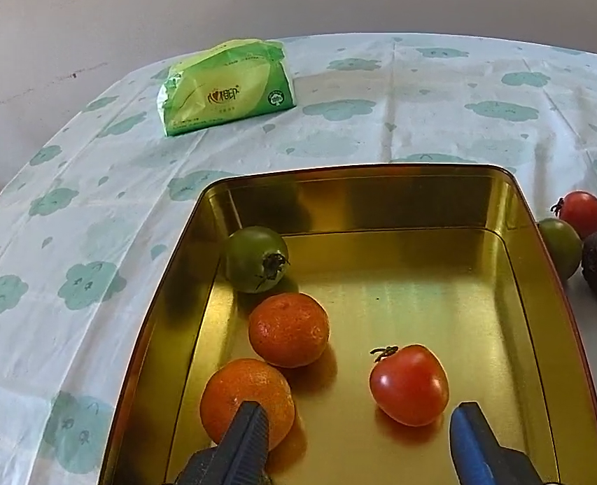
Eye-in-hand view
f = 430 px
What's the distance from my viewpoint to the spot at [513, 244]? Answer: 21.5 centimeters
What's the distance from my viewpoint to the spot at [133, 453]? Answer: 14.9 centimeters
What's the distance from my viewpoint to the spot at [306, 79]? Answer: 47.8 centimeters
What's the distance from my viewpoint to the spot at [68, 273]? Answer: 29.7 centimeters
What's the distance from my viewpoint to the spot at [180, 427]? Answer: 18.9 centimeters
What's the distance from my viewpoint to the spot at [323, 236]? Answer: 26.7 centimeters
